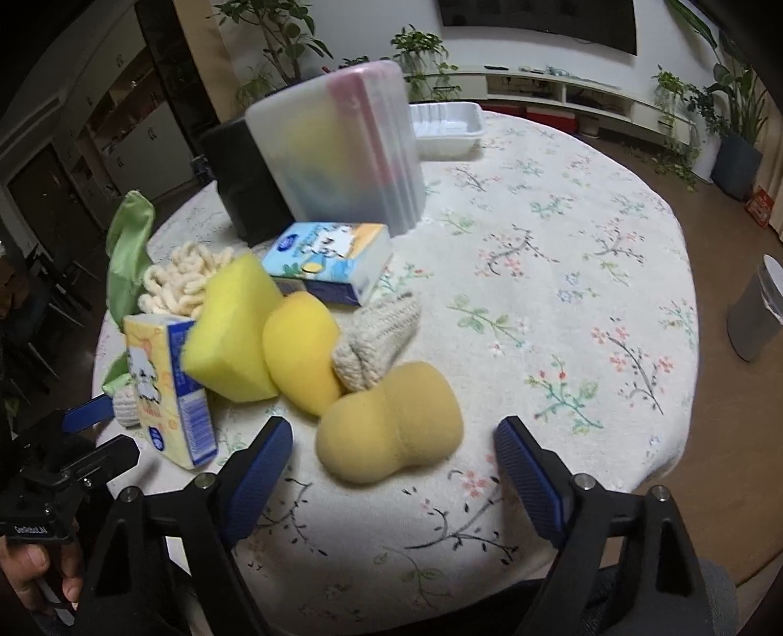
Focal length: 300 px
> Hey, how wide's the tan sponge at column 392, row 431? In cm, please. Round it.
Close to 3 cm.
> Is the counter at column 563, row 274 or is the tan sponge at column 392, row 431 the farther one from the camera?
It would be the counter.
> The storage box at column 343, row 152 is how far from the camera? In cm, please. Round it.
Estimated at 16 cm.
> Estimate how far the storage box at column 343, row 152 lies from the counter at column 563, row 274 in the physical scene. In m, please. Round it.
Somewhere around 0.16 m.
